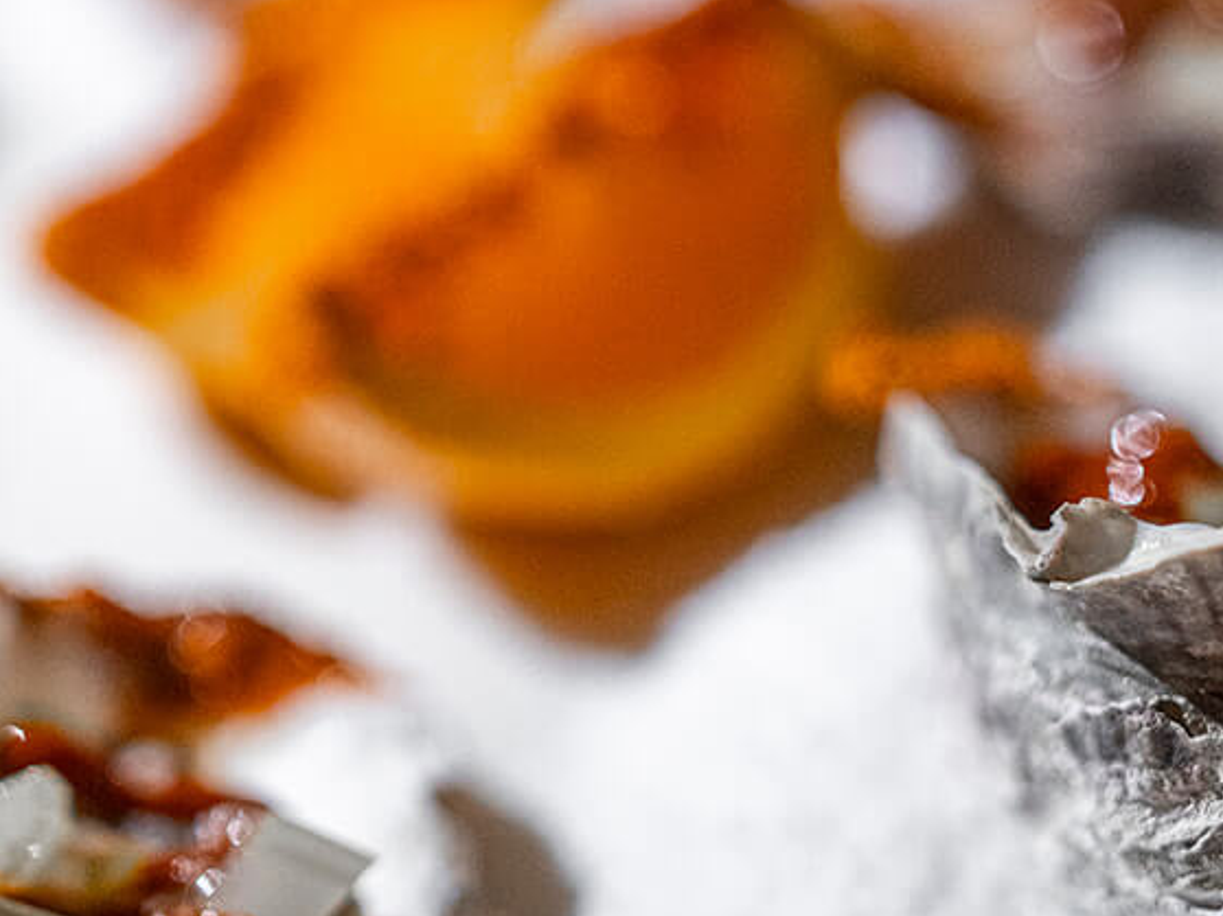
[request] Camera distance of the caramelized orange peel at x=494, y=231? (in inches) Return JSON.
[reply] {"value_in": 18.1}
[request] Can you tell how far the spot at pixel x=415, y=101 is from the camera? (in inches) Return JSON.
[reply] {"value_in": 20.3}
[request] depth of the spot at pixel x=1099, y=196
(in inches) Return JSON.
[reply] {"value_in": 18.4}
